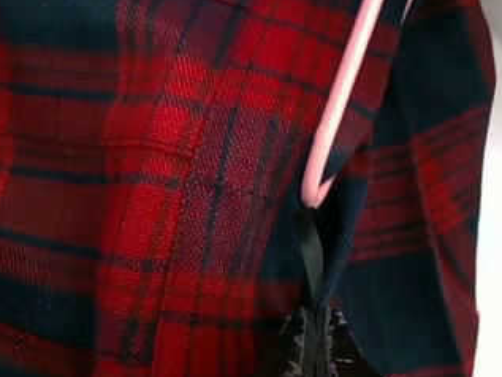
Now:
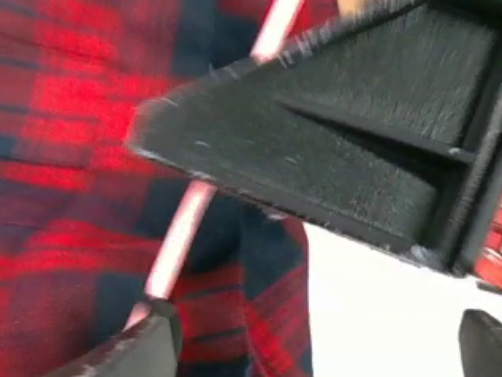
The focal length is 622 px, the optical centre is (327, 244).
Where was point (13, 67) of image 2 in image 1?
out of view
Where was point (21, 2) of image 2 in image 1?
out of view
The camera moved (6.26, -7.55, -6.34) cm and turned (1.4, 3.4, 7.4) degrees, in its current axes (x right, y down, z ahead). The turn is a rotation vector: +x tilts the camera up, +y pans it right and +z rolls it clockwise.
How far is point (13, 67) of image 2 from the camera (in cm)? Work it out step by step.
Match in image 1: out of view, so can't triangulate
Estimated depth ≈ 27.6 cm
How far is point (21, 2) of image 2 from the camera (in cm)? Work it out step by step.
Match in image 1: out of view, so can't triangulate
Estimated depth ≈ 27.2 cm
